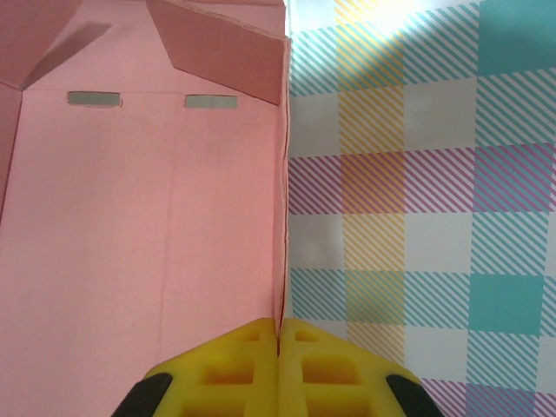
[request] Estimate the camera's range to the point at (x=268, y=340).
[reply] Around 7.8 centimetres.
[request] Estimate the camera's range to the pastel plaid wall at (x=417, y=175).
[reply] Around 47.2 centimetres.
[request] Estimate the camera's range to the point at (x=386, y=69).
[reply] Around 45.6 centimetres.
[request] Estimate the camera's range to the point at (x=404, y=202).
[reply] Around 48.4 centimetres.
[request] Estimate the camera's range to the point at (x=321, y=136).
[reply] Around 49.6 centimetres.
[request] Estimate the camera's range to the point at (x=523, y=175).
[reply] Around 43.7 centimetres.
